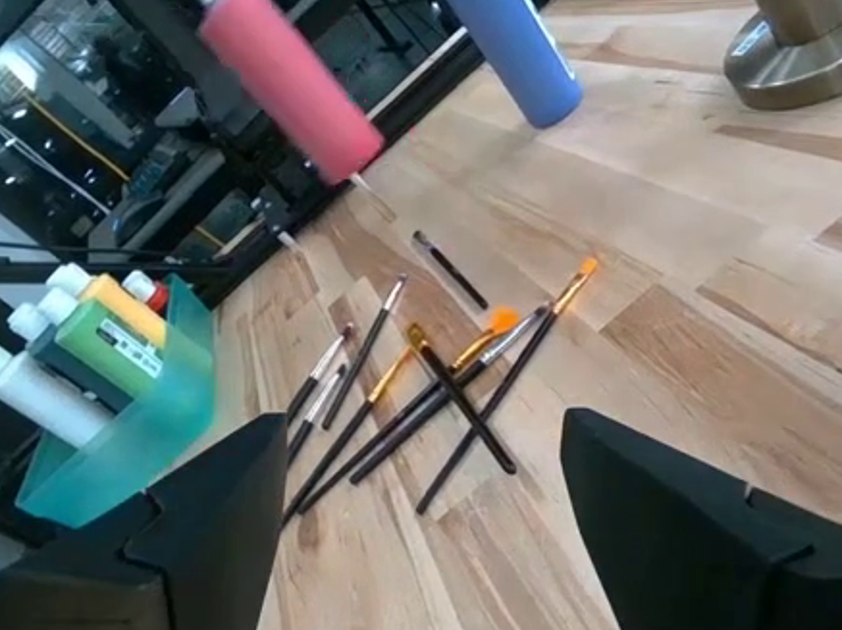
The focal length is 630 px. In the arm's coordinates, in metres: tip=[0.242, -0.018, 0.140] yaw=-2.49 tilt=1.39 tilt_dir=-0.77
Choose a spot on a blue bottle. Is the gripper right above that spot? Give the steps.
Blue bottle: pixel (511, 49)
Going straight down, the gripper lands: below the picture
Offset right in the picture ~ 0.061 m
Offset up in the picture ~ 0.424 m
Picture right, in the arm's axes = (cos(yaw), sin(yaw)) = (cos(-2.49), sin(-2.49)) = (-0.795, -0.606)
Picture up, in the arm's axes = (-sin(yaw), cos(yaw)) = (0.606, -0.795)
Move = offset right * picture right + offset up * picture up = 0.061 * (-0.795, -0.606) + 0.424 * (0.606, -0.795) = (0.208, -0.374) m
New position = tip + move = (0.242, -0.018) + (0.208, -0.374) = (0.450, -0.392) m
Distance to move = sqrt(0.208**2 + (-0.374)**2) = 0.428 m
Lined up (within 0.02 m)? 0.428 >= 0.02, so no
